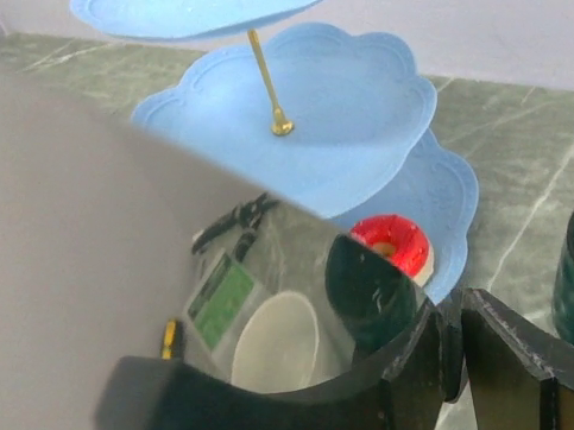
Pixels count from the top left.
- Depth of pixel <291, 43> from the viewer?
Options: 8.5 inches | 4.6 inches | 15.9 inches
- 15.9 inches
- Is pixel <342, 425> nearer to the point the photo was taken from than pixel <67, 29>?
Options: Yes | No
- Yes
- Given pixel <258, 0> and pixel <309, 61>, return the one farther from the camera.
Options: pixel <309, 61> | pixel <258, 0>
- pixel <309, 61>
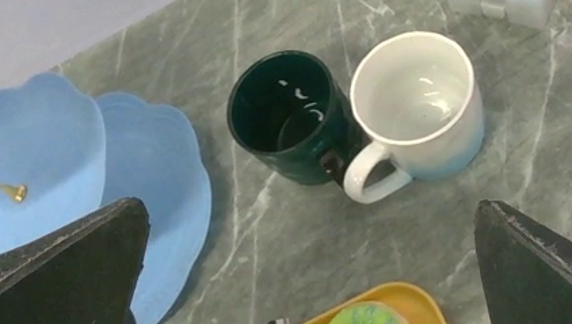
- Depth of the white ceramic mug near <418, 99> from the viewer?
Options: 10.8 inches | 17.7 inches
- 17.7 inches
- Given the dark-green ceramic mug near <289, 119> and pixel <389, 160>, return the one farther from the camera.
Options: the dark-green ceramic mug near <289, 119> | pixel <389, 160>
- the dark-green ceramic mug near <289, 119>
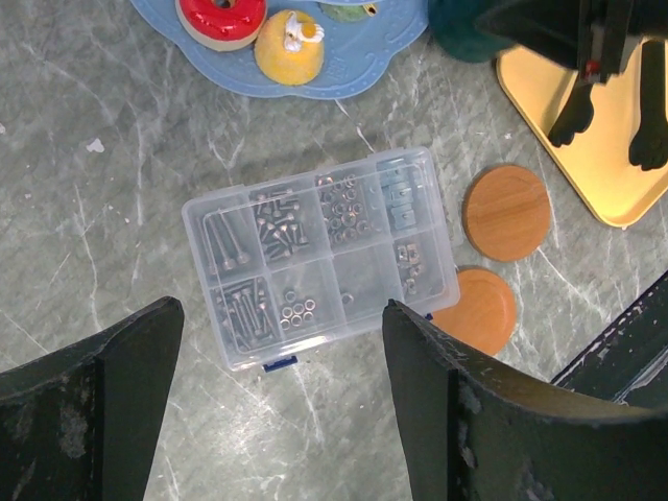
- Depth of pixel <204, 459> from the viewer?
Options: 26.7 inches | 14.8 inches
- 14.8 inches
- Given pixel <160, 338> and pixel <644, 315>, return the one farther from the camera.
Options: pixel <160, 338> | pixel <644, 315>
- pixel <644, 315>
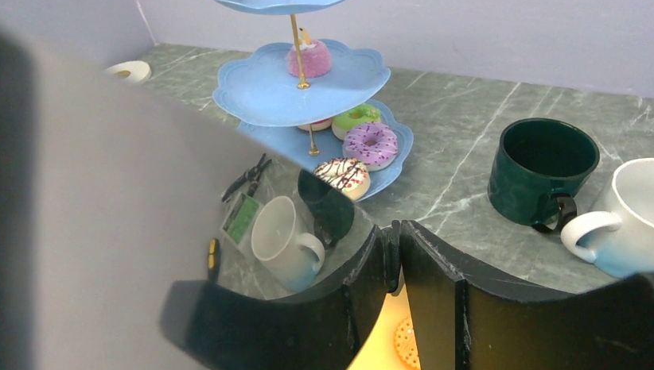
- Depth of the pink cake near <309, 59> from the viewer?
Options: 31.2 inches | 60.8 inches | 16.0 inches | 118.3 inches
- 16.0 inches
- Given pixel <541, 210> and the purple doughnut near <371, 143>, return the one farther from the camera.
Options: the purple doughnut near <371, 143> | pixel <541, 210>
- the purple doughnut near <371, 143>
